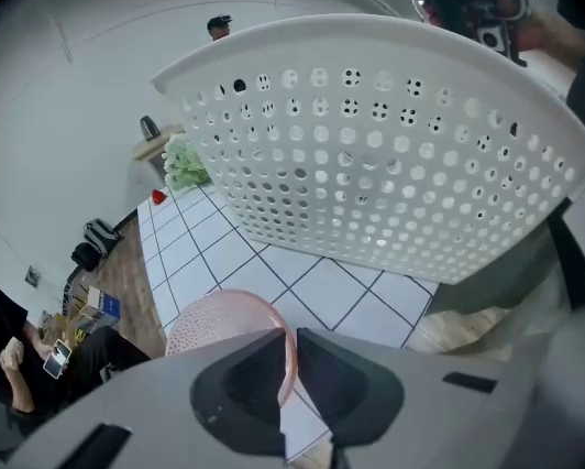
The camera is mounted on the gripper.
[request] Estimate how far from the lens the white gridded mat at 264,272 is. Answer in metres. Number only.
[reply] 0.210
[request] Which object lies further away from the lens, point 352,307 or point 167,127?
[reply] point 167,127
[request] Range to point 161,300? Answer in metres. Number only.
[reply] 0.191
